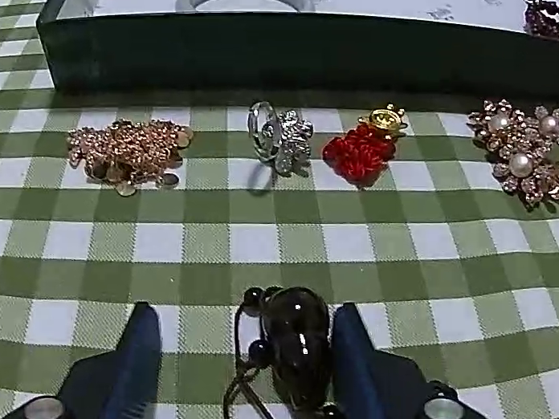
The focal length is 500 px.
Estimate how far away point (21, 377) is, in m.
0.116
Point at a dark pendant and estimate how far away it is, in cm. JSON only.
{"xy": [299, 347], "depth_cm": 11.5}
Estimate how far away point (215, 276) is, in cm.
14.1
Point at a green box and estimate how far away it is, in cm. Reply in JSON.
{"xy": [328, 58], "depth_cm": 18.7}
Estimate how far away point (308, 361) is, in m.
0.113
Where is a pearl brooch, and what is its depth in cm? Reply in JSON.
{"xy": [524, 151], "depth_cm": 16.6}
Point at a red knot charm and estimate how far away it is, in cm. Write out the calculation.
Location: (364, 151)
Edge pixels: (356, 124), (386, 167)
Span in the image = √((386 − 356)² + (167 − 124)²) = 52 px
Real span ≈ 1.8 cm
Distance = focal length × real span ÷ span in the image = 500 × 1.8 ÷ 52 = 17.3 cm
